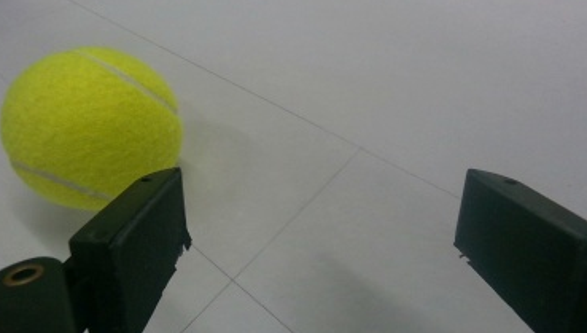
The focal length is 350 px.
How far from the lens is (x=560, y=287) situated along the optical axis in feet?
0.210

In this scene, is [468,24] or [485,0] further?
[485,0]

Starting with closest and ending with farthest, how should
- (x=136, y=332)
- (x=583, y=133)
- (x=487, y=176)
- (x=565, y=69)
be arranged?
(x=136, y=332)
(x=487, y=176)
(x=583, y=133)
(x=565, y=69)

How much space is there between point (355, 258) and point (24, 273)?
0.357ft

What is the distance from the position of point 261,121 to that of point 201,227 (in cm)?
7.3

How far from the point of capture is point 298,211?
0.155 m

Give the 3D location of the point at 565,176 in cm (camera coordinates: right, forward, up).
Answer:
(13.0, 16.6, -0.5)

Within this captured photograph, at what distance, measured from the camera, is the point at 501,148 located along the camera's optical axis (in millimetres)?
179

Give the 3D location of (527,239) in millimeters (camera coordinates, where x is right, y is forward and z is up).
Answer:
(48, 71, -15)

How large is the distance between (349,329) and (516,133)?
0.463ft

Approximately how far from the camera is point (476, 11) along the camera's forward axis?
0.926ft

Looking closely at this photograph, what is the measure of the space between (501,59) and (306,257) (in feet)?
0.648

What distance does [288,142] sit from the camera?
185mm

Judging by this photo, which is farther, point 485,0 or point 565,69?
point 485,0

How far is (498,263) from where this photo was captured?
0.263 feet

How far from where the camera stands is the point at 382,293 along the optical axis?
129mm

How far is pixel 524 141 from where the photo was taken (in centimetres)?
18.3

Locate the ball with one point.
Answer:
[89,126]
